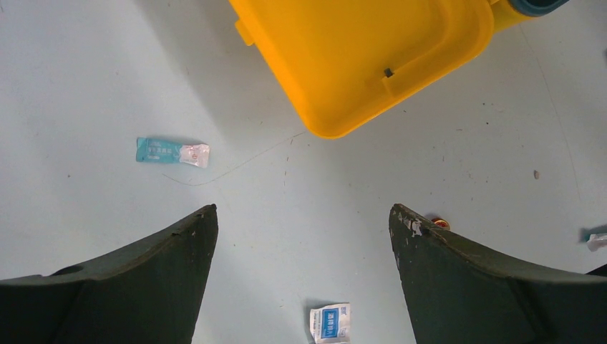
Along the gripper's pointing direction, how far is the fingertip plane from the lid at (355, 53)?
~15.3 centimetres

Is the lid at (355, 53) left or right of the gripper, and by how much?
4.3 centimetres right

